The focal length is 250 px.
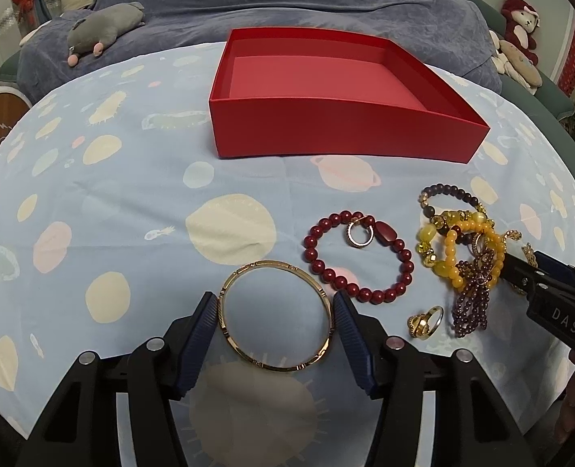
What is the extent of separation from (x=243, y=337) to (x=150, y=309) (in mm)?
54

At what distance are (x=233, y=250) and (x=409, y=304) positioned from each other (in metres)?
0.107

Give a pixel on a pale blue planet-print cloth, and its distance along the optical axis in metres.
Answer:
(111,218), 0.143 metres

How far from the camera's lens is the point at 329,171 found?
17.5 cm

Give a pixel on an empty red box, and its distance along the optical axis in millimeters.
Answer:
(338, 133), 169 millimeters

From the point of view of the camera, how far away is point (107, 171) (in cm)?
16.7

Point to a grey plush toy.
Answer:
(105, 30)

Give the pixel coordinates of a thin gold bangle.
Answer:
(233,287)

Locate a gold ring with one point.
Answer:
[425, 323]

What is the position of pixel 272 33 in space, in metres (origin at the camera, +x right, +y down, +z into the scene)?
(-0.016, -0.285, 0.271)

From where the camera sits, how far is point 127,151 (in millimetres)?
179

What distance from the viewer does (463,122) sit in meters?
0.153

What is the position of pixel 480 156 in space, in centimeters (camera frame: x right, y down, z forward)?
(22.5, -8.8, 21.5)

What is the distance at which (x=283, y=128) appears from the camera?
16.1 centimetres

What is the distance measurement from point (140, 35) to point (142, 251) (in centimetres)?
100.8

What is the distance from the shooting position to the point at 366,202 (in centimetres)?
16.3

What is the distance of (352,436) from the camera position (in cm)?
8.9

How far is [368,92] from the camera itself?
0.827 ft

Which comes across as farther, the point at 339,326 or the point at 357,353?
the point at 339,326

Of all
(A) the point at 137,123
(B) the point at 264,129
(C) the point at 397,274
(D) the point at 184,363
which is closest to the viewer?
(D) the point at 184,363

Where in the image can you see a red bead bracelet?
[358,291]

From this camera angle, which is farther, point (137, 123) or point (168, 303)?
point (137, 123)

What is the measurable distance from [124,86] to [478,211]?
0.456 m
